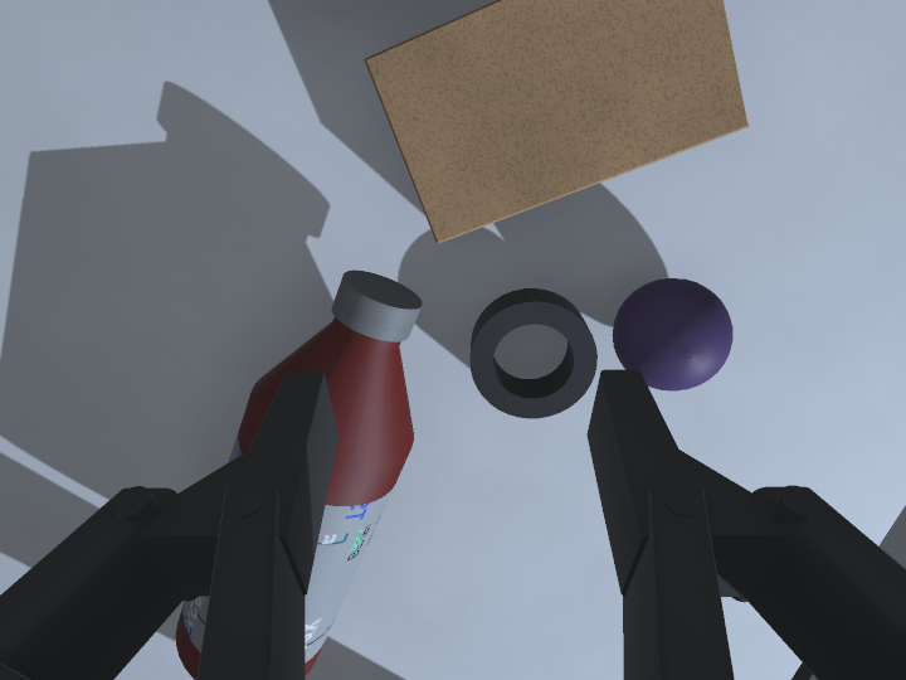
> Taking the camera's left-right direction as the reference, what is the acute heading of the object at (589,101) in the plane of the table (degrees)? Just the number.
21
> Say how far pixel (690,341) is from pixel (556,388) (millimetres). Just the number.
57
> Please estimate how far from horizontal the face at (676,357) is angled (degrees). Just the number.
11
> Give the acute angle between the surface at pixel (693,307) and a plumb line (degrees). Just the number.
43
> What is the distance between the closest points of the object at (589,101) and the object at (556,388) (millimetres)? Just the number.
34
